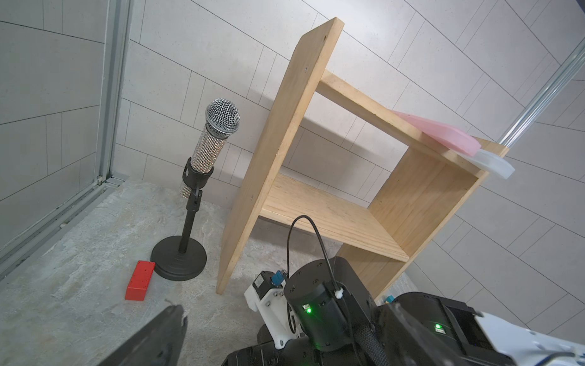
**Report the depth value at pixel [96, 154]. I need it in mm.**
520 millimetres

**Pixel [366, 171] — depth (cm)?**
75.5 centimetres

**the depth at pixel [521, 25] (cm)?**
64.3 centimetres

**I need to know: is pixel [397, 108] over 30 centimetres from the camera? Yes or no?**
yes

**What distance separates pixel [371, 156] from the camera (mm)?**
736 millimetres

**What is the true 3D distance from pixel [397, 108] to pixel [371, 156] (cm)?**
15.4 centimetres

